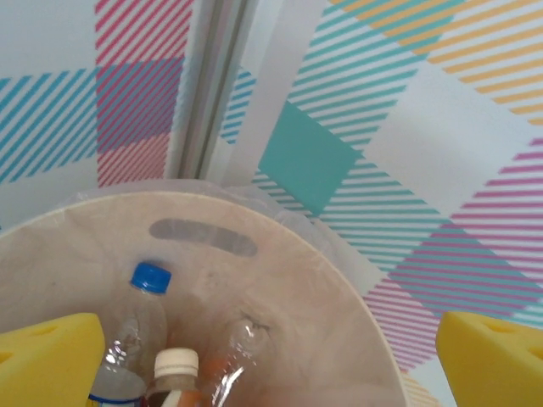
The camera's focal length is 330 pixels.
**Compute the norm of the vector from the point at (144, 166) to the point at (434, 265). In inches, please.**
12.3in.

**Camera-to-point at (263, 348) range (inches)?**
12.4in.

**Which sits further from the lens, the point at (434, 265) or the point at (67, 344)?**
The point at (434, 265).

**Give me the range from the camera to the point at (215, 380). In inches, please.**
12.4in.

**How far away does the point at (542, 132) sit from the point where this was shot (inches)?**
8.2in.

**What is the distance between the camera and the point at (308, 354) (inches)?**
10.9in.

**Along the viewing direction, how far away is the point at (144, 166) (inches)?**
14.7in.

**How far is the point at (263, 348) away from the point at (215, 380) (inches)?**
2.2in.

